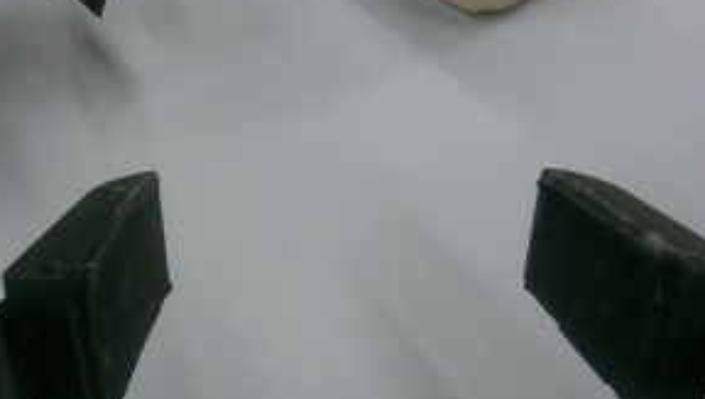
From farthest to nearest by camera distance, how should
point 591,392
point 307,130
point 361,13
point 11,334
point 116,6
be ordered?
point 116,6
point 361,13
point 307,130
point 591,392
point 11,334

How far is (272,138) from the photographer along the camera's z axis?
0.243 m

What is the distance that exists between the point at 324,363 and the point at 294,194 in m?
0.074

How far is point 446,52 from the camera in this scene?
0.254 m

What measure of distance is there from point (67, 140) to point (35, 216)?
4.8 cm

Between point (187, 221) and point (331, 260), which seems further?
point (187, 221)

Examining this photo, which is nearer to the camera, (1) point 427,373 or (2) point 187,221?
(1) point 427,373

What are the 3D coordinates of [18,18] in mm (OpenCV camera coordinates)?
(-233, -127, 357)

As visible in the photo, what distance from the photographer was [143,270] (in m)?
0.086

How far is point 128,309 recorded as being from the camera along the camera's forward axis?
0.080m

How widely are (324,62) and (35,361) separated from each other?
221 millimetres

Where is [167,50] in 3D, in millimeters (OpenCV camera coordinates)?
(-106, -85, 300)

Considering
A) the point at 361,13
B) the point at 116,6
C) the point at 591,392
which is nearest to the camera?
the point at 591,392

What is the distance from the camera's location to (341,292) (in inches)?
7.53

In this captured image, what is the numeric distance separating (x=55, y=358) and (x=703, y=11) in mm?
274

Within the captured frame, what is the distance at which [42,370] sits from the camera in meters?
0.067

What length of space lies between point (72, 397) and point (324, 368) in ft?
0.376

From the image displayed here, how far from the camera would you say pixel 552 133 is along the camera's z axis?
0.709 feet

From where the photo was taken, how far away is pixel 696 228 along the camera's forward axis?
18.2 centimetres

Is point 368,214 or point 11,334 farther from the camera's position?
point 368,214

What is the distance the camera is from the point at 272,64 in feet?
0.898

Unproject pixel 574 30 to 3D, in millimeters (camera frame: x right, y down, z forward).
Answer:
(98, -75, 248)

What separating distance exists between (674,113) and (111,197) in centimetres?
20.6
